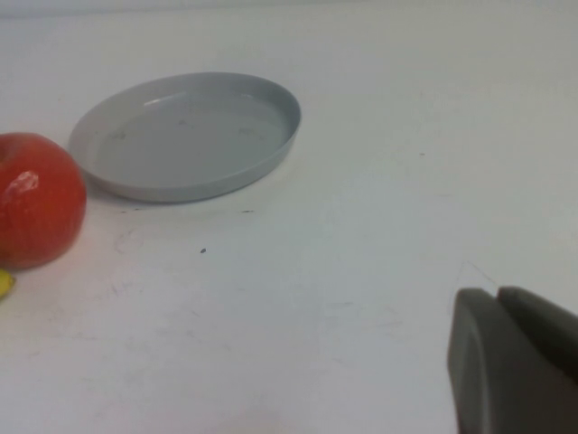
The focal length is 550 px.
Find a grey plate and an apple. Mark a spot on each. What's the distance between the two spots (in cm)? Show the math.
Grey plate: at (191, 131), depth ≈ 45.8 cm
Apple: at (36, 200), depth ≈ 31.2 cm
Offset in the image plane ≈ 8.9 cm
Depth offset = 45.8 - 31.2 = 14.6 cm
Straight-line distance = √(offset in the image plane² + depth offset²) = √(8.9² + 14.6²) = 17.1 cm
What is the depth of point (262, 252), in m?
0.34
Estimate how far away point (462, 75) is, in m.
0.52
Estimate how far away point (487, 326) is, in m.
0.10
